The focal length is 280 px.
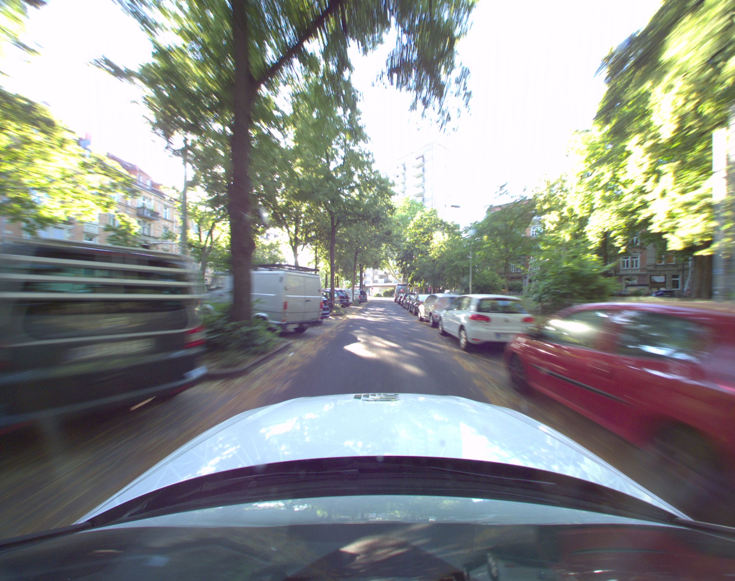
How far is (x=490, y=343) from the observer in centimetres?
671

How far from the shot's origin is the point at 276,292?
835 cm

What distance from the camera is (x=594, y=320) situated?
297cm

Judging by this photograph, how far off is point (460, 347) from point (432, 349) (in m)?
0.77

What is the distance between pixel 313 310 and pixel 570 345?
7.49 metres

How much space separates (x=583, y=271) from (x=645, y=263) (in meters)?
48.6

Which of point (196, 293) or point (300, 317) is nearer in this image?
point (196, 293)

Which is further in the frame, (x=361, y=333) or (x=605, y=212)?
(x=605, y=212)

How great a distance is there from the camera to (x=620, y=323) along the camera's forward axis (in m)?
2.67

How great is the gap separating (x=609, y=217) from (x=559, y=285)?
41.1ft

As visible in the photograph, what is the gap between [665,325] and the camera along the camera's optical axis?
90.3 inches

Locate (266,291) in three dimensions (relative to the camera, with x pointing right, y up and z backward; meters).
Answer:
(-3.33, -0.07, -8.61)

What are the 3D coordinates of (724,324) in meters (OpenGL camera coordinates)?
(2.48, -0.25, -1.94)

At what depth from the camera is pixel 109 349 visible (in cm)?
278

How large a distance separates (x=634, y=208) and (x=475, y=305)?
66.9 ft

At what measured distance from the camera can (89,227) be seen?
109ft

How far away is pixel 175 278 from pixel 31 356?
131cm

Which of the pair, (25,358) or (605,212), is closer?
(25,358)

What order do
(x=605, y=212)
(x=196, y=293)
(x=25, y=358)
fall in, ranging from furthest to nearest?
(x=605, y=212) → (x=196, y=293) → (x=25, y=358)

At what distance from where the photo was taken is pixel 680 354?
2082mm

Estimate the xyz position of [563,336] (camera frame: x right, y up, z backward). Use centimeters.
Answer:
(238, -58, -343)

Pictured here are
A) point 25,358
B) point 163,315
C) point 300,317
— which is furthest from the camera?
point 300,317

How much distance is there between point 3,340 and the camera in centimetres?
229
